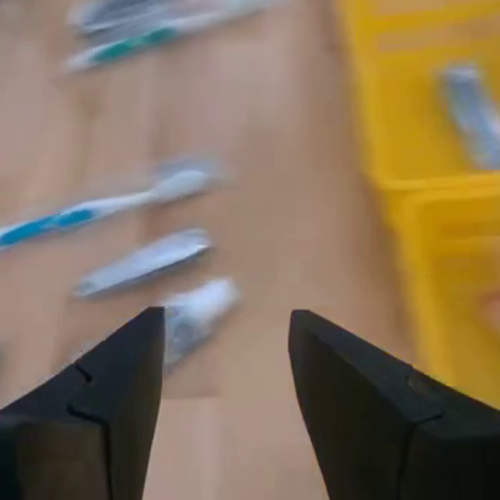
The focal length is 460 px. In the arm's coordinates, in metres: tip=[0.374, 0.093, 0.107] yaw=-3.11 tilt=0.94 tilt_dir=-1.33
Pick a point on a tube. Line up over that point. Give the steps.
Tube: pixel (476, 116)
Spot straight below the gripper: (292, 422)
Error right in the image ≈ 0.115 m
Error up in the image ≈ 0.146 m
Image right, in the arm's axes = (cos(yaw), sin(yaw)) = (cos(-3.11), sin(-3.11)) = (-1.000, -0.032)
Image up, in the arm's axes = (-sin(yaw), cos(yaw)) = (0.032, -1.000)
Move = error right * image right + error up * image up = 0.115 * (-1.000, -0.032) + 0.146 * (0.032, -1.000) = (-0.110, -0.150) m
Target = tip + move = (0.374, 0.093) + (-0.110, -0.150) = (0.264, -0.057) m
Distance to move = sqrt((-0.110)^2 + (-0.150)^2) = 0.186 m
Lined up before moving (within 0.02 m)? 0.186 >= 0.02, so no
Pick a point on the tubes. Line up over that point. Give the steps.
Tubes: pixel (144, 261)
Spot straight below the gripper: (292, 422)
Error right in the image ≈ -0.071 m
Error up in the image ≈ 0.087 m
Image right, in the arm's axes = (cos(yaw), sin(yaw)) = (cos(-3.11), sin(-3.11)) = (-1.000, -0.032)
Image up, in the arm's axes = (-sin(yaw), cos(yaw)) = (0.032, -1.000)
Move = error right * image right + error up * image up = -0.071 * (-1.000, -0.032) + 0.087 * (0.032, -1.000) = (0.074, -0.085) m
Target = tip + move = (0.374, 0.093) + (0.074, -0.085) = (0.448, 0.008) m
Distance to move = sqrt(0.074^2 + (-0.085)^2) = 0.113 m
Lined up before moving (within 0.02 m)? 0.113 >= 0.02, so no
